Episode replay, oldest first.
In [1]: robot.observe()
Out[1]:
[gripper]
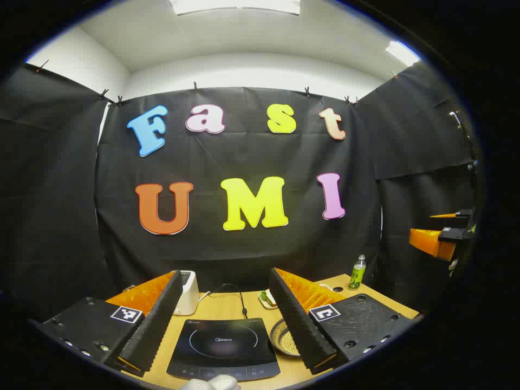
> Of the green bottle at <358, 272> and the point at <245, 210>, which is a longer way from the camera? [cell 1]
the point at <245, 210>
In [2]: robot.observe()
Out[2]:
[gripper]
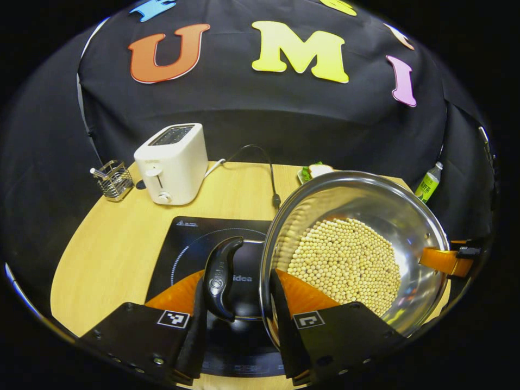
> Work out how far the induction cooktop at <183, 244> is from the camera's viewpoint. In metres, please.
0.250 m
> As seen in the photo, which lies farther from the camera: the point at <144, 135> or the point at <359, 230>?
the point at <144, 135>
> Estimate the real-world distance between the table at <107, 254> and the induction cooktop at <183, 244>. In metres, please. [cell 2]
0.200 m
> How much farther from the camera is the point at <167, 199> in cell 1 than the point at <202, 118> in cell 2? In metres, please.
0.263 m
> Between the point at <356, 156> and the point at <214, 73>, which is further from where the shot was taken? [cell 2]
the point at <356, 156>
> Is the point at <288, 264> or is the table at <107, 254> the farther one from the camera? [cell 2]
the table at <107, 254>
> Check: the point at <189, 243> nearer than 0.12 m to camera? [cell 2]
no
